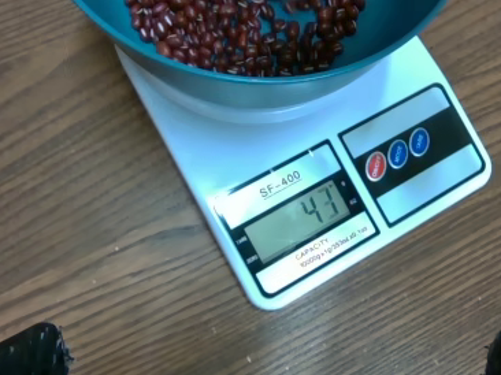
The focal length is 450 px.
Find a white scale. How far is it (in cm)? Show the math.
Pixel: (316, 184)
Edge pixels: (190, 185), (429, 55)
Size in pixels = sqrt((429 - 190)^2 + (185 - 55)^2) = 272 px
Actual size ≈ 15.0 cm
Depth = focal length * actual size / size in pixels = 450 * 15.0 / 272 = 24.8 cm
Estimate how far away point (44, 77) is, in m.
0.245
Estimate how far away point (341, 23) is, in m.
0.225
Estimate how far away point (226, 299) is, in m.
0.228
